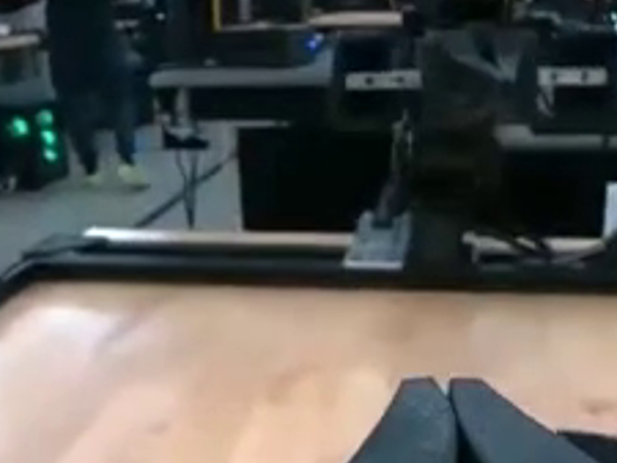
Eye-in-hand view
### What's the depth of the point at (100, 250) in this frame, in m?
About 0.901 m.

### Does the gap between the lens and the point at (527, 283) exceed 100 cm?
No.

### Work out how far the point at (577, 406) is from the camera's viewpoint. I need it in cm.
About 56.0 cm.

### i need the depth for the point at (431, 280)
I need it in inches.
About 31.0 in.

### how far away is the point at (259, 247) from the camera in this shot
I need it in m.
About 0.899 m.

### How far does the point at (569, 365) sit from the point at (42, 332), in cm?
About 41.5 cm.

